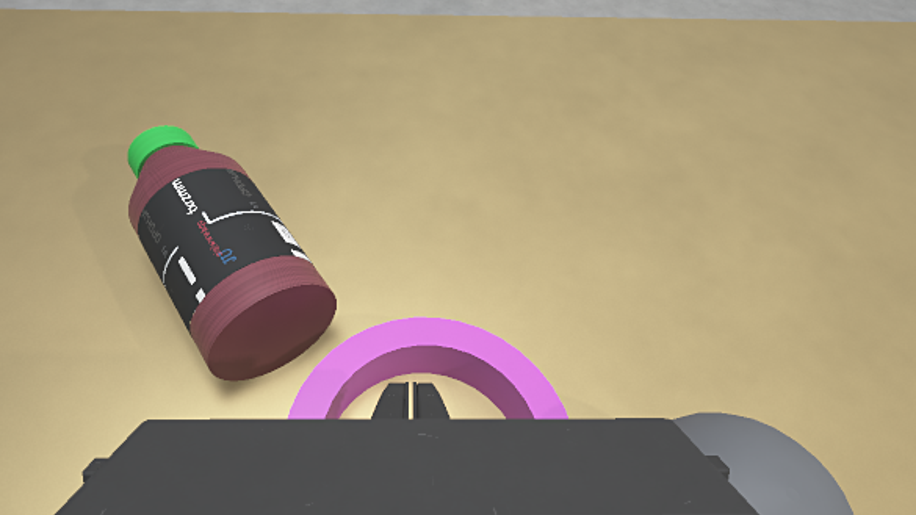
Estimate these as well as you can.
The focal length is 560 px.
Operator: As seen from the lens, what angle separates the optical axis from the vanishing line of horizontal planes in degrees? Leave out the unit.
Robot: 51
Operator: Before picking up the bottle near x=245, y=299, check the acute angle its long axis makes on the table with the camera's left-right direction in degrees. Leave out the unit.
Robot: 52
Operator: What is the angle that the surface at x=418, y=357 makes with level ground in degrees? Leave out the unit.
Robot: 90
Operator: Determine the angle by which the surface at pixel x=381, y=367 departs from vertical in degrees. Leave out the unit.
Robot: 0
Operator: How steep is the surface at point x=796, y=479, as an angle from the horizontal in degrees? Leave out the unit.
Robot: 9
